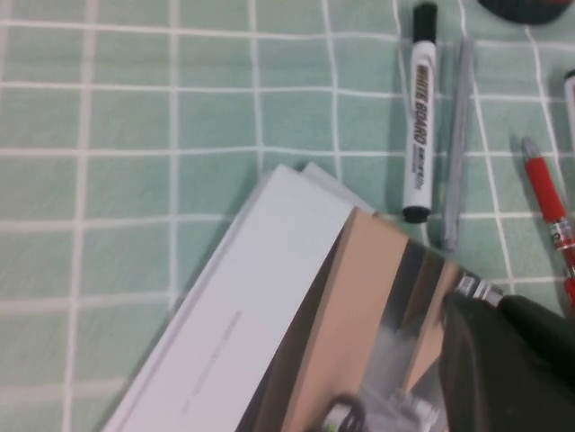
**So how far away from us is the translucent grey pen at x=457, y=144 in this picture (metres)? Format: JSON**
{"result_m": 0.334}

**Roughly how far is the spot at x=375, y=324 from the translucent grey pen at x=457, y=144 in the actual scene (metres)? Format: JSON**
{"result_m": 0.127}

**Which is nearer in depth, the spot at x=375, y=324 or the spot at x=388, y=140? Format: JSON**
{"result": "spot at x=375, y=324"}

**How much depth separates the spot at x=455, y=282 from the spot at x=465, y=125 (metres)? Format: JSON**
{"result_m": 0.046}

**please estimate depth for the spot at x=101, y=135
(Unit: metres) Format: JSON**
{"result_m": 0.311}

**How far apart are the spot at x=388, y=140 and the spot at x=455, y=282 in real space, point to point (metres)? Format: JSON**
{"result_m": 0.097}

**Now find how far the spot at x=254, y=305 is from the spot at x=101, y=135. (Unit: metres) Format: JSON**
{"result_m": 0.132}

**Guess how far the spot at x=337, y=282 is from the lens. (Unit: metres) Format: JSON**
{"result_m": 0.283}

